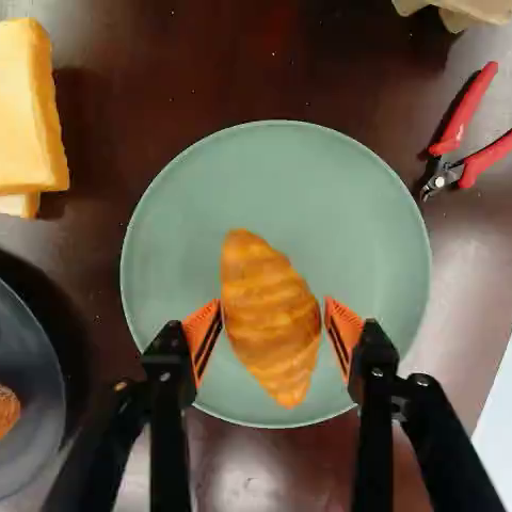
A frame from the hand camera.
Prompt: where is the croissant relative to the camera? answer as x, y, z in centimeters, using x right, y down, z forward.
Response: 0.0, 3.3, 15.6

